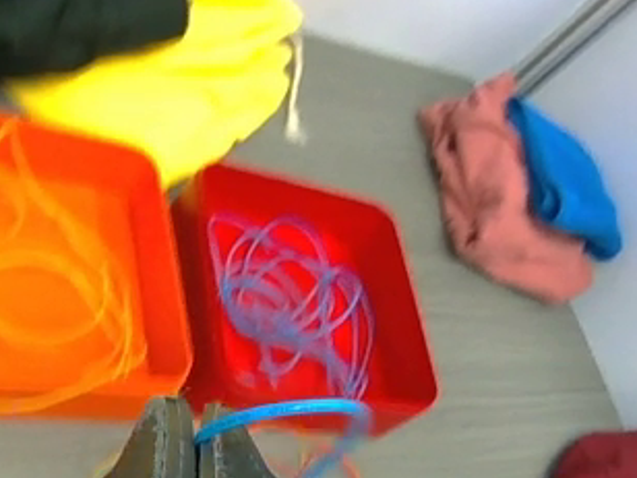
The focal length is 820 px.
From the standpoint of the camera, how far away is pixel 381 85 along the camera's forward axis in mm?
898

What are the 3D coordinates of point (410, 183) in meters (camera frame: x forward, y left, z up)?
(0.833, -0.088, 0.053)

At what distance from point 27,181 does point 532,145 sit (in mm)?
499

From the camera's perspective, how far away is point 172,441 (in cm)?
11.4

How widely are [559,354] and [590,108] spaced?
0.966 ft

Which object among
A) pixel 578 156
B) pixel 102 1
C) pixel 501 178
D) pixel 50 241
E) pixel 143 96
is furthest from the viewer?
pixel 578 156

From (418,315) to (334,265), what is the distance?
9.4 cm

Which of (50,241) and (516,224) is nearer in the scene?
(50,241)

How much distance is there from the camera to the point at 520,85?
1.02 metres

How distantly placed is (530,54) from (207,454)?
95.9 cm

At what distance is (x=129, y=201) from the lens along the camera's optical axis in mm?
588

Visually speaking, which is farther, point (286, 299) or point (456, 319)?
point (456, 319)

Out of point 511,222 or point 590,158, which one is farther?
point 590,158

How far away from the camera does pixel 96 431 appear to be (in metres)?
0.49

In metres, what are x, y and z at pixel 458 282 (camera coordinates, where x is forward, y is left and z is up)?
(0.789, -0.129, -0.043)

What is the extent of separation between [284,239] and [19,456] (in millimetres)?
296

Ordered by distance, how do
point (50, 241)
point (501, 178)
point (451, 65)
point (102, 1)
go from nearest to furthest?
point (50, 241)
point (102, 1)
point (501, 178)
point (451, 65)

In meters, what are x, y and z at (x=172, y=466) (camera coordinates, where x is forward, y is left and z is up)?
(0.104, 0.019, -0.030)

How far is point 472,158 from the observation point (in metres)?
0.83

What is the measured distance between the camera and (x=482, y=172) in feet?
2.70

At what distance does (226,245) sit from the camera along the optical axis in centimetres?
63.3

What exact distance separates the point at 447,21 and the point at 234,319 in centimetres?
47.8

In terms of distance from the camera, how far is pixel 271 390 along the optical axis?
545 mm
